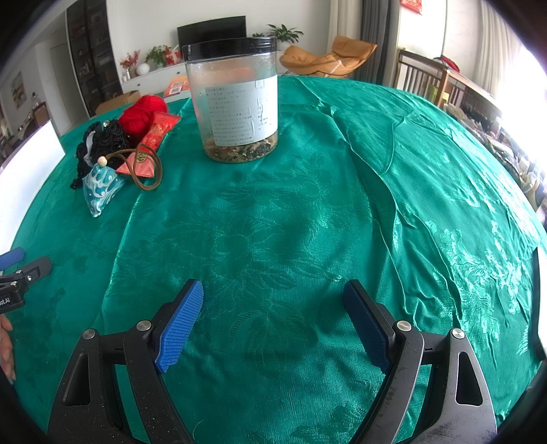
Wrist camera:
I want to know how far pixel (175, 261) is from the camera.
12.9 cm

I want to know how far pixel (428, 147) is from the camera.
23.0 cm

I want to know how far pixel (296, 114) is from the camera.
25.9 cm

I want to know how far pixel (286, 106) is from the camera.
28.2 cm

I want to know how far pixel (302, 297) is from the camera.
11.3 cm

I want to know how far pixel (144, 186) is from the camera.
17.0 cm

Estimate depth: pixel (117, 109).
40.7 cm

